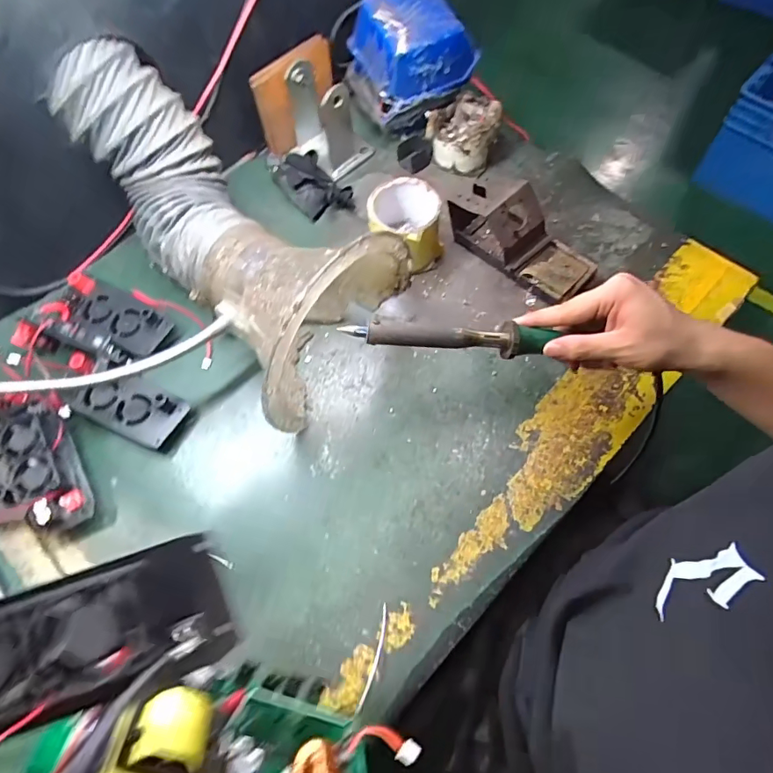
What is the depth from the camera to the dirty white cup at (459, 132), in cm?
64.8
